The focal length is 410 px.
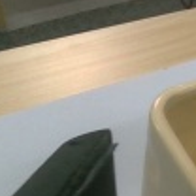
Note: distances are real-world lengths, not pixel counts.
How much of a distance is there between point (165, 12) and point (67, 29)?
0.399 meters

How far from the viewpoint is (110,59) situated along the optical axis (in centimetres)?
38.6

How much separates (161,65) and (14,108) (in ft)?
0.431

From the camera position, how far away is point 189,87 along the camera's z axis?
160mm

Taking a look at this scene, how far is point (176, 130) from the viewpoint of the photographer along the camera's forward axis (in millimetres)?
169

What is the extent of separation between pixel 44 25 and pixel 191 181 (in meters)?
1.515

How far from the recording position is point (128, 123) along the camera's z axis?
295 mm

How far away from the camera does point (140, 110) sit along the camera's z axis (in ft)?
1.003

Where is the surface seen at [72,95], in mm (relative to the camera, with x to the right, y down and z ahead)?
(-17, -2, 318)

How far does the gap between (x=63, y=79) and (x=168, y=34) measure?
0.120 m

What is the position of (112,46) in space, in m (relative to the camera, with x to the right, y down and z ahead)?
(0.015, -0.049, 0.401)

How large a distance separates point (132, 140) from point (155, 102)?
133 mm

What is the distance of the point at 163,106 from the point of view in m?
0.152

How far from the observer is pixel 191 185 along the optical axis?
0.127 m

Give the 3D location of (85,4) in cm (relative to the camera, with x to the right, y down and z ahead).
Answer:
(-3.7, -35.8, 167.6)

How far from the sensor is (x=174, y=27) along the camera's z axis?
1.394ft

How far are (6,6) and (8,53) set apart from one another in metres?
1.262

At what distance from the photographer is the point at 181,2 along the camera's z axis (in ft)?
5.742
